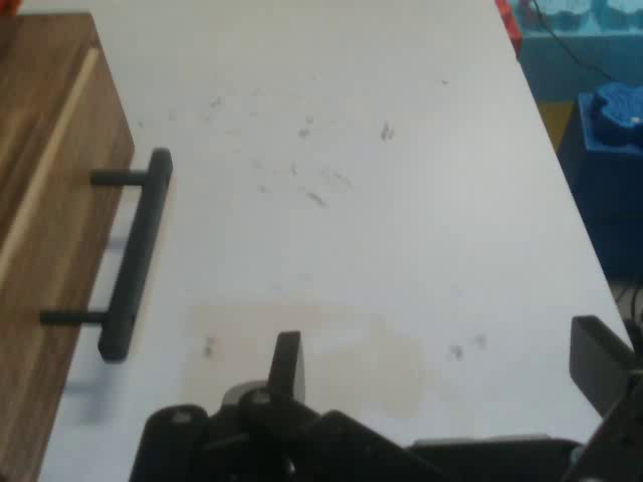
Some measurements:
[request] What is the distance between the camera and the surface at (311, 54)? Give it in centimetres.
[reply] 68.5 cm.
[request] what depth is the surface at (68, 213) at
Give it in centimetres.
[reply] 42.4 cm.
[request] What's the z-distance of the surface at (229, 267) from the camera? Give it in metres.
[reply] 0.489 m.
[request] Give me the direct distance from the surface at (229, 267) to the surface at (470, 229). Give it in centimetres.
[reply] 20.4 cm.
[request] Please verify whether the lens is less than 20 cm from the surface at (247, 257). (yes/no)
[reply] No.
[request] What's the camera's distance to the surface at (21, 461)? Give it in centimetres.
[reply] 35.8 cm.
